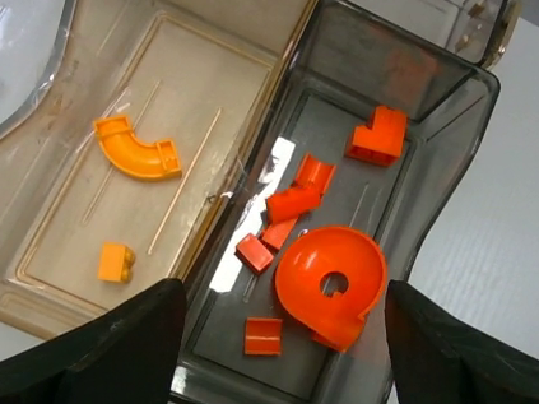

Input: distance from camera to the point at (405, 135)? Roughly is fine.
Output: 25 cm.
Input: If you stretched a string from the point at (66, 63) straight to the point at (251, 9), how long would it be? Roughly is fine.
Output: About 8 cm apart.
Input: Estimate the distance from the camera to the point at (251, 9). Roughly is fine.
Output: The depth is 23 cm.
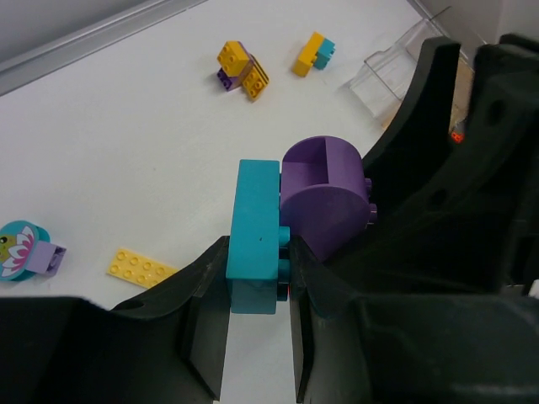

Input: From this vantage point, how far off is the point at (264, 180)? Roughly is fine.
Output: The point at (264, 180) sits about 14 cm away.
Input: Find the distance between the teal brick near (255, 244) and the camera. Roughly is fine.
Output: Looks like 12 cm.
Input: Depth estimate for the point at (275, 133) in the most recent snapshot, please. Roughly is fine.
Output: It's 48 cm away.
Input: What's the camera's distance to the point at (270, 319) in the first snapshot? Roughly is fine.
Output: Around 22 cm.
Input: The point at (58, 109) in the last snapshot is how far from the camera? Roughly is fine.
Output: That's 41 cm.
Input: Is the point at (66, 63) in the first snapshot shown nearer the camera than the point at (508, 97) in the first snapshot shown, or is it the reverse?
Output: The closer one is the point at (66, 63) in the first snapshot shown.
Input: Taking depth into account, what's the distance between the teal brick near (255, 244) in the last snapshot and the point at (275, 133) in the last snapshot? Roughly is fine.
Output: Just about 37 cm.
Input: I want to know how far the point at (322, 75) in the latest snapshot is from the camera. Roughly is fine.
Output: I'd estimate 52 cm.
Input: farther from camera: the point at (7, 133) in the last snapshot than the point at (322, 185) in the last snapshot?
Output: yes
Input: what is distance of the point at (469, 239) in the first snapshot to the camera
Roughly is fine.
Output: About 25 cm.
